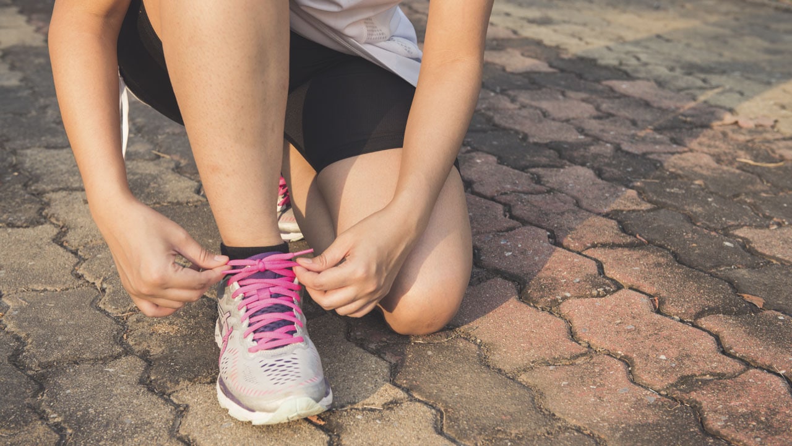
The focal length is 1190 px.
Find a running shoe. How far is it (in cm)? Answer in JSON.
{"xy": [267, 344], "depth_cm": 110.9}
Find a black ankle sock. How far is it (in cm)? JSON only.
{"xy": [250, 250], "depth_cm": 114.5}
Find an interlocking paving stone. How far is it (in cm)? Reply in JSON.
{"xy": [647, 339], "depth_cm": 125.5}
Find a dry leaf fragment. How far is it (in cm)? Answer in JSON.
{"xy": [760, 163], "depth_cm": 179.9}
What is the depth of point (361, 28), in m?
1.308
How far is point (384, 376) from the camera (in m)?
1.177
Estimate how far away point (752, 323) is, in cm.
129.4
